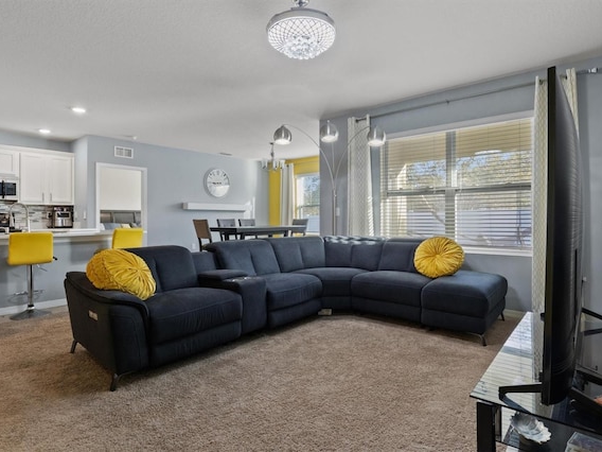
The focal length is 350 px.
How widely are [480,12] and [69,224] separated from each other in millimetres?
7242

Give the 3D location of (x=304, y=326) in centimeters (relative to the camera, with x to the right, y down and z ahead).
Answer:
(4, 98, 344)

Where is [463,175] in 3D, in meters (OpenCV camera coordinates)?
(1.95, -0.60, 4.21)

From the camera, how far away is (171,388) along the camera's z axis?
218 cm

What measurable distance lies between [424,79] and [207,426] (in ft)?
12.7

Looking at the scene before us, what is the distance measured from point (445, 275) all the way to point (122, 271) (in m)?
2.85

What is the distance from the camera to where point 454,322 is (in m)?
3.07

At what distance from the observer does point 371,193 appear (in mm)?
4918

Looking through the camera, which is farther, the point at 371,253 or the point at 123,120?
the point at 123,120

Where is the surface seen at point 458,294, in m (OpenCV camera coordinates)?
(1.35, 0.59, 3.03)

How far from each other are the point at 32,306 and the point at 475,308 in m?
4.64

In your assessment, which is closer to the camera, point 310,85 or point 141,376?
point 141,376

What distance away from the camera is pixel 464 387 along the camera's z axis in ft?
7.08

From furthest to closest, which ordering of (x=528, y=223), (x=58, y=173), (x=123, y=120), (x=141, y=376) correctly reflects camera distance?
(x=58, y=173) → (x=123, y=120) → (x=528, y=223) → (x=141, y=376)

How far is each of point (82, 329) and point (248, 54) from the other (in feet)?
8.90

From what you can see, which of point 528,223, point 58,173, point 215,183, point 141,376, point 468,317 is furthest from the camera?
point 215,183

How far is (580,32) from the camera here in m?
2.94

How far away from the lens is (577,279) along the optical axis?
36.2 inches

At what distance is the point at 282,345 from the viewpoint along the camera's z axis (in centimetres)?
291

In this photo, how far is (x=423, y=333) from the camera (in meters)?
3.20

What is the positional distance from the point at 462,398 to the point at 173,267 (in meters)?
2.36

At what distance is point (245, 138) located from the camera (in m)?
6.70

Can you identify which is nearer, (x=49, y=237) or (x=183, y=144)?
(x=49, y=237)
